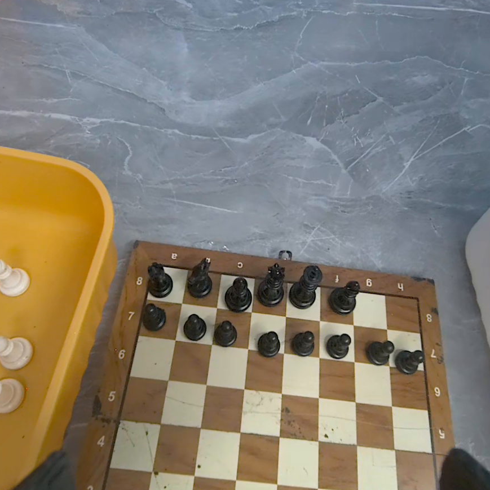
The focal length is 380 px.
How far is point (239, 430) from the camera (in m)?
0.245
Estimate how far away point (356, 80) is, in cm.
41.8
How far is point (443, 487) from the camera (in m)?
0.094
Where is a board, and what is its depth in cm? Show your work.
Position in the image: (278, 456)
Endpoints: (91, 421), (450, 421)
Span in the image = 450 - 91 = 359 px
Physical span ≈ 23.8 cm
Distance from the camera = focal length * physical span / span in the image = 380 * 23.8 / 359 = 25.2 cm
